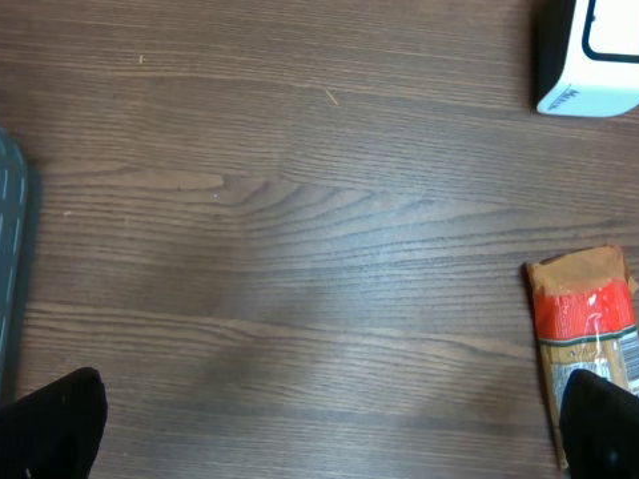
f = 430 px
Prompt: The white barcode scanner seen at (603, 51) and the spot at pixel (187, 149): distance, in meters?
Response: 0.358

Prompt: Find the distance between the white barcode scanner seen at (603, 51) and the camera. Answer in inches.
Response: 13.5

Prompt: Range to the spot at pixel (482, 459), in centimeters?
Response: 37.4

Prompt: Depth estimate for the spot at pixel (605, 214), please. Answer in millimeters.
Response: 400

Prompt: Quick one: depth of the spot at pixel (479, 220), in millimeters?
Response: 393

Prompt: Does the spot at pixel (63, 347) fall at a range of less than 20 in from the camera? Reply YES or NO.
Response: YES

